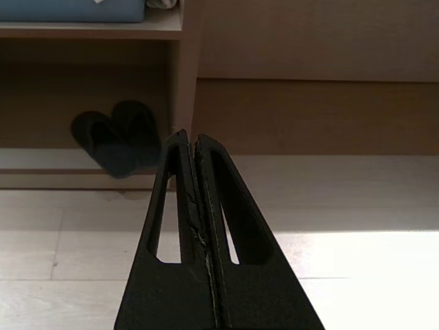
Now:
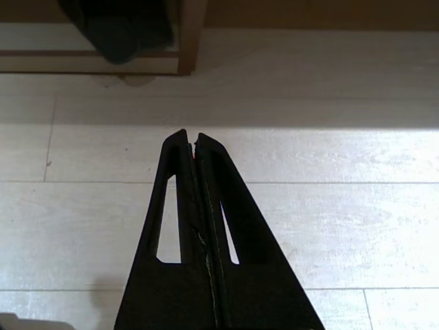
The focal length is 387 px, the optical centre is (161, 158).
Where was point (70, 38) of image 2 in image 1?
[80, 160]
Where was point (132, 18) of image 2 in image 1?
[131, 144]
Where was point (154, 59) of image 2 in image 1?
[149, 176]
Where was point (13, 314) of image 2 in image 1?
out of view
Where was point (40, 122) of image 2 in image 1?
[50, 228]
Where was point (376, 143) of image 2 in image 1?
[345, 243]
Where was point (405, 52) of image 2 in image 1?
[358, 171]
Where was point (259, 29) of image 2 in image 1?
[236, 155]
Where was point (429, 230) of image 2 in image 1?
[407, 320]
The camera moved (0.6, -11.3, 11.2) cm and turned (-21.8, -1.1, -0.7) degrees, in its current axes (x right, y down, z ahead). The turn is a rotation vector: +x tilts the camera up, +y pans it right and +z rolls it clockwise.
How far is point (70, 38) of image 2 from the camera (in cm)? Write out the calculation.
Same point in image 1: (80, 160)
Lens distortion: small
With the camera's turn undone = (80, 160) rotated by (21.8, 1.1, 0.7) degrees = (83, 5)
Disparity in y = 5 - 38 = -33 px
Pixels from centre = 5 - 158 = -153 px
Depth = (focal length * move down - pixels from centre * move ahead) / disparity = (387 * (-11.3) - (-153) * 11.2) / (-33) = (-4373.1 - (-1713.6)) / (-33) = -2659.5 / (-33) = 80.6 cm
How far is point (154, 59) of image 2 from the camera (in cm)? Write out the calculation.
Same point in image 1: (149, 176)
Lens distortion: small
With the camera's turn undone = (149, 176) rotated by (21.8, 1.1, 0.7) degrees = (157, 24)
Disparity in y = 24 - 59 = -35 px
Pixels from centre = 24 - 158 = -134 px
Depth = (focal length * move down - pixels from centre * move ahead) / disparity = (387 * (-11.3) - (-134) * 11.2) / (-35) = (-4373.1 - (-1500.8)) / (-35) = -2872.3 / (-35) = 82.1 cm
